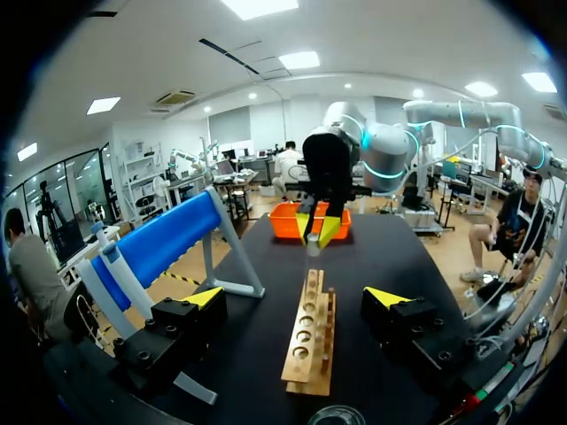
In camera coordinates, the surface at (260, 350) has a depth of 29.5 cm.
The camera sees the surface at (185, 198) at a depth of 428.1 cm.
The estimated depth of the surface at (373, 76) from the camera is 264.8 cm.
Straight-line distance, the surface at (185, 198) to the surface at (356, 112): 490.8 cm.
